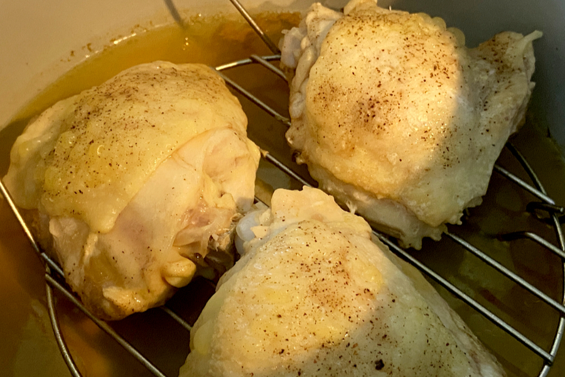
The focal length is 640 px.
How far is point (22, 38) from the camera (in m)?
0.315
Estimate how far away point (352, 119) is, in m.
0.260
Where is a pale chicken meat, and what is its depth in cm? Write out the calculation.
Pixel: (137, 184)
Edge pixels: (66, 278), (220, 78)
Size in the image = sqrt((220 - 66)^2 + (278 - 78)^2) = 252 px
True size ≈ 10.0 cm
Depth = focal length * true size / size in the image = 640 * 10.0 / 252 = 25.4 cm
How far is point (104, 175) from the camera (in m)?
0.242
